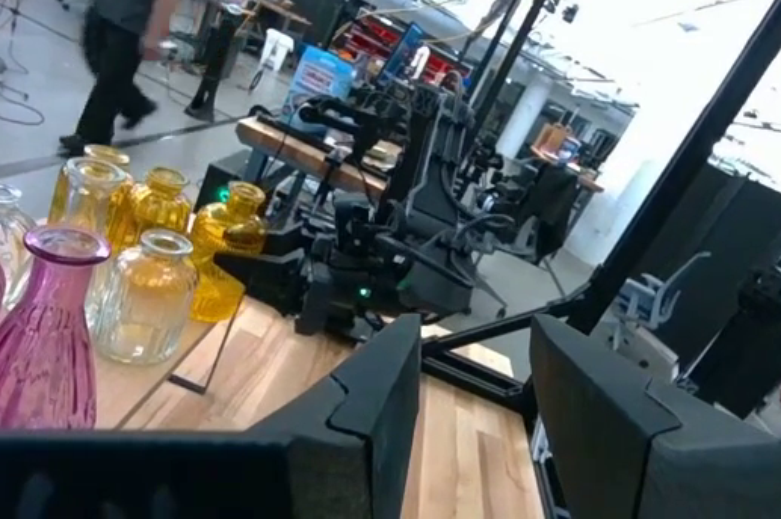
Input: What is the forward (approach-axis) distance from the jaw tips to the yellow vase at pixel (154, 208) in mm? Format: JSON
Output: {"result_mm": 298}
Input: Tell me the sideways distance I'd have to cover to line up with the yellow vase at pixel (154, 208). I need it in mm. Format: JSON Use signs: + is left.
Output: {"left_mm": 249}
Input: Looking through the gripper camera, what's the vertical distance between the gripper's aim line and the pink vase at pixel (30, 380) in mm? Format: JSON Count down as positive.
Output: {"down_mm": 85}
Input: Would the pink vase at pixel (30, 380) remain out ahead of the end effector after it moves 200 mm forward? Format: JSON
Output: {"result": false}
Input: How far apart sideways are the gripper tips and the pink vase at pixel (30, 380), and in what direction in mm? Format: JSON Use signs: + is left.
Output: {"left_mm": 209}
